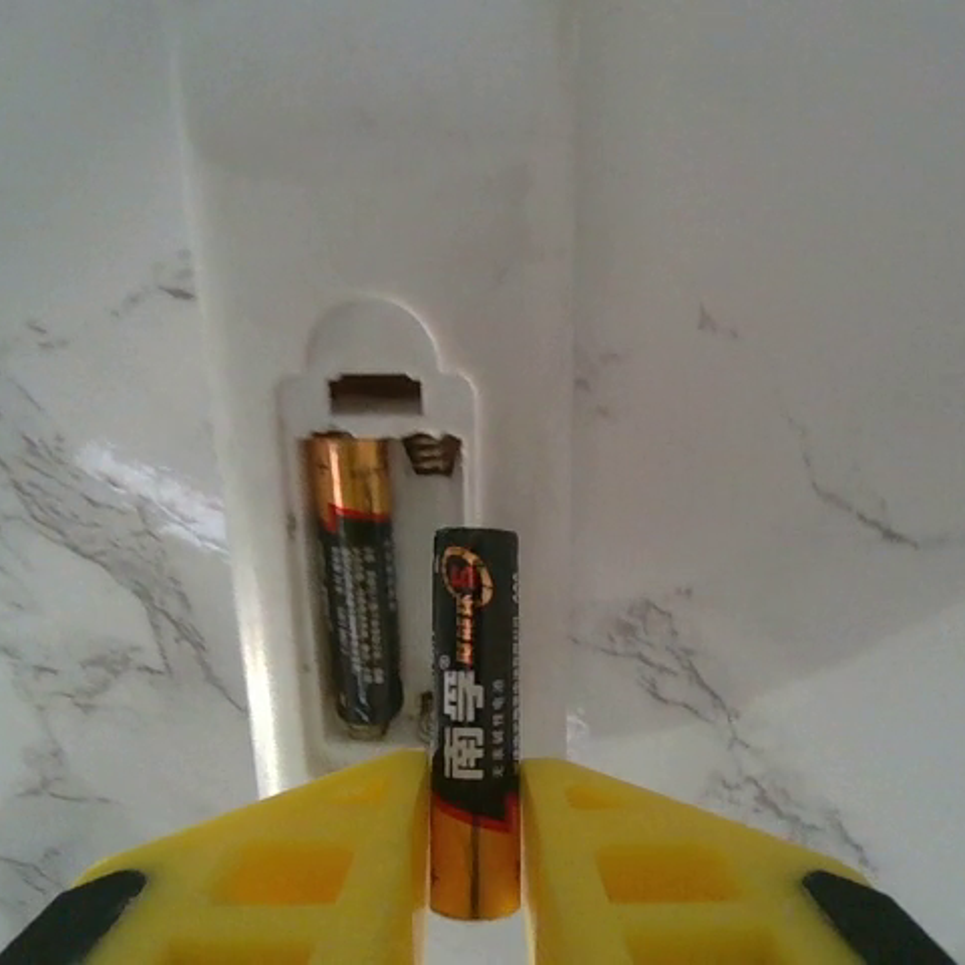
How wide is the batteries from the gripper's point of view (inches)? Reply in plain English.
Answer: That'd be about 0.4 inches.
what depth is the batteries at
Report lengths in inches. Reply in plain English.
Answer: Around 4.3 inches.
